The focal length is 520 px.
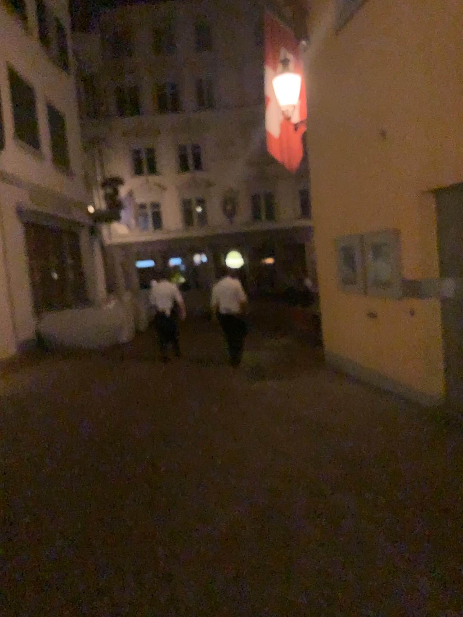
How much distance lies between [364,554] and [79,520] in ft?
5.80

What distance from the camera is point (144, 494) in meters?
3.65

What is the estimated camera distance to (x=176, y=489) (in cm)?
370

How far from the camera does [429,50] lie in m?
4.35

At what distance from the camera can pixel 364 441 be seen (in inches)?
173

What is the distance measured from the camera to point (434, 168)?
14.7 feet

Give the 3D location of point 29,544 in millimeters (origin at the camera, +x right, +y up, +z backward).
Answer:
(-1192, -1439, -3098)

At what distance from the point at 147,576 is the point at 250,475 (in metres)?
1.34

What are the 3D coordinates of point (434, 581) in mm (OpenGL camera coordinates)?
(951, -1304, -2445)

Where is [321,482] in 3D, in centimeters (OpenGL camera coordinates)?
(63, -125, -364)

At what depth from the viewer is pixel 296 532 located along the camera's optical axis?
297 centimetres

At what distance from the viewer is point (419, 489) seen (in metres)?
3.37

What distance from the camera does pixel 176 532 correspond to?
3078 millimetres

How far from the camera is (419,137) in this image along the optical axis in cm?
460
